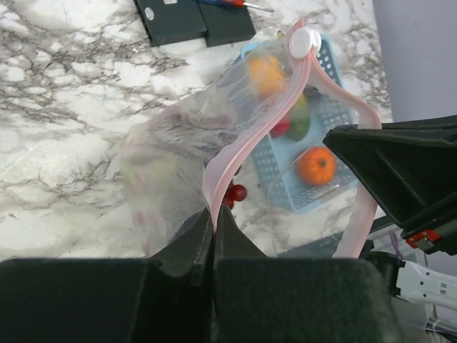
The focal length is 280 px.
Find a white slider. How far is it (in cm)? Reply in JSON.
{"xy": [305, 39], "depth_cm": 13.4}
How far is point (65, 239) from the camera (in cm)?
39.4
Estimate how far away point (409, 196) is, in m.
0.181
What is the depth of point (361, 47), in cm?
71.1
